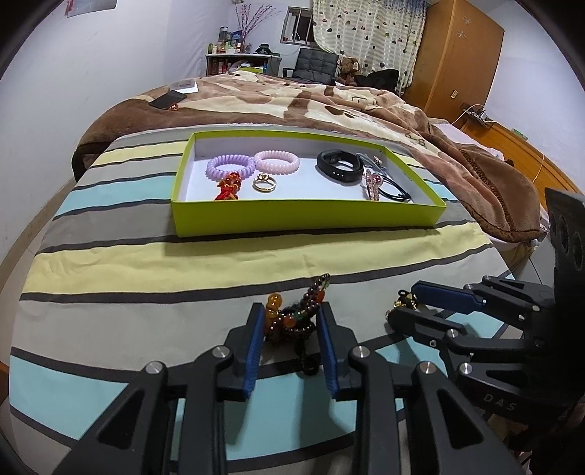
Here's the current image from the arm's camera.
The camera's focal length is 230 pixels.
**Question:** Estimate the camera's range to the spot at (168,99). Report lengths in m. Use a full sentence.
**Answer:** The distance from the camera to the spot at (168,99) is 0.582m.

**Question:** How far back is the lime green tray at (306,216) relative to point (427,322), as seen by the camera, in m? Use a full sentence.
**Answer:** Behind point (427,322), at a greater camera distance, sits the lime green tray at (306,216), by 0.058m.

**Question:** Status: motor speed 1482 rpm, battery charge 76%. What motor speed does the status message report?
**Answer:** The reported motor speed is 1482 rpm.

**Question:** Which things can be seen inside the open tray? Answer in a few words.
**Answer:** Purple, pink and black rings, and small trinkets

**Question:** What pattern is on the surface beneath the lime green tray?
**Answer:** Horizontal stripes

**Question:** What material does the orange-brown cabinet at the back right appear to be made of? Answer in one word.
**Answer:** Wood

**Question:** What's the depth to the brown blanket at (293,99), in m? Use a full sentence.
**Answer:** Along the camera's viewing axis, the brown blanket at (293,99) is 0.737m out.

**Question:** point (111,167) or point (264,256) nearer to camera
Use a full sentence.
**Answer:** Out of point (111,167) and point (264,256), closest to the camera is point (264,256).

